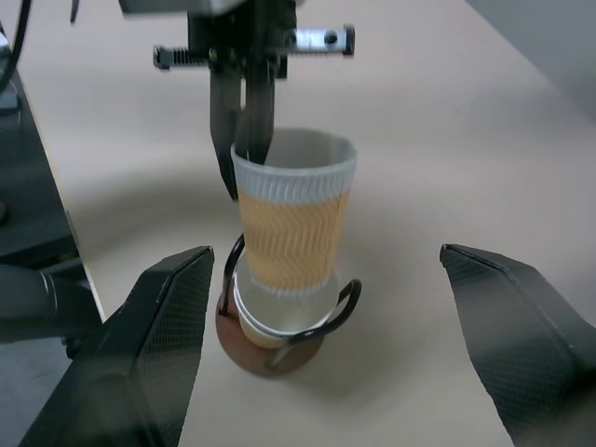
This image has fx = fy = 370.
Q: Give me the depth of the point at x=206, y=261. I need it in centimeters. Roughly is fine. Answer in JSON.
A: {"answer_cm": 10}
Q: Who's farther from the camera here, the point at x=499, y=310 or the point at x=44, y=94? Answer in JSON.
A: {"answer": "point at x=44, y=94"}
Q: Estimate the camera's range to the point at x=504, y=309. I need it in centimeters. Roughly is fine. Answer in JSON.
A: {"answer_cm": 7}
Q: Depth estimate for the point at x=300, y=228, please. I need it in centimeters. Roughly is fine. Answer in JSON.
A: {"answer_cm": 19}
